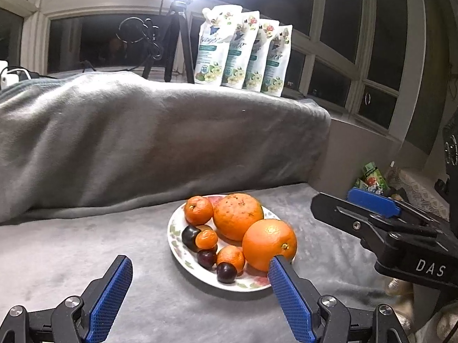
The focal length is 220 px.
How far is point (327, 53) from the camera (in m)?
1.097
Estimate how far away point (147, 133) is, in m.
0.290
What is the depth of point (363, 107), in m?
1.448
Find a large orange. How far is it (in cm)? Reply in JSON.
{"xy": [268, 238], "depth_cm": 22.5}
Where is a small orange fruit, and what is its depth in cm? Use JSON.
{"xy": [198, 210], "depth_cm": 29.2}
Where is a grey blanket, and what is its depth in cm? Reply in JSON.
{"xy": [96, 142], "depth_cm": 28.0}
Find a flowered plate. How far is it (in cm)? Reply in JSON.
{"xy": [252, 279], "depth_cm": 24.3}
